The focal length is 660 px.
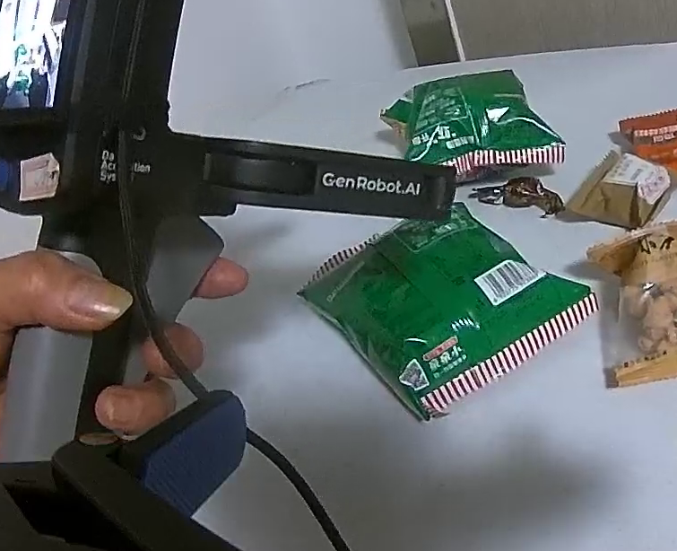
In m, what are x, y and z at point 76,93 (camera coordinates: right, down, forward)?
(-0.072, -0.047, 0.167)

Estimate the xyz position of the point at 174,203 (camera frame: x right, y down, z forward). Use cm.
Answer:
(-5.2, -2.2, 20.6)

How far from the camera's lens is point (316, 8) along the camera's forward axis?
82.8 centimetres

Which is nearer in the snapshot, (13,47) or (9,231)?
(13,47)

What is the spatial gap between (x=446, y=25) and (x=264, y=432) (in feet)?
1.748

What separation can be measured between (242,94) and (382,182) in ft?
2.047

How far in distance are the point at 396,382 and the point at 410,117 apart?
21.7cm

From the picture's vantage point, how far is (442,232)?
357 mm

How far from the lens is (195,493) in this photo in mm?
113

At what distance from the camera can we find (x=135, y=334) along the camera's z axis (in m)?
0.232

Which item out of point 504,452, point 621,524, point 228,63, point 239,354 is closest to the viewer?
point 621,524

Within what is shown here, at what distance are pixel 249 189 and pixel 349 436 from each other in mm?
164

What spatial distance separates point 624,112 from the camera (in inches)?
18.81

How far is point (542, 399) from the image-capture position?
0.307 metres

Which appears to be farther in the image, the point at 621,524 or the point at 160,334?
the point at 621,524

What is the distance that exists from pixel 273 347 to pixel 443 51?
1.540 feet

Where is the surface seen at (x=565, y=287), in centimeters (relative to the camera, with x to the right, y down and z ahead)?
(11.1, 0.6, 31.9)

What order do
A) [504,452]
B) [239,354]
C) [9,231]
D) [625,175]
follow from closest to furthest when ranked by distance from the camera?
[504,452] → [625,175] → [239,354] → [9,231]

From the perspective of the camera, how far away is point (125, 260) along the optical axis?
206mm

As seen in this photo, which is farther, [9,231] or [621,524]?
[9,231]

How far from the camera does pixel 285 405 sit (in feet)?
1.202

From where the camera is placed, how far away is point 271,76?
838 mm

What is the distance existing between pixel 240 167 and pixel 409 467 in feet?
0.549
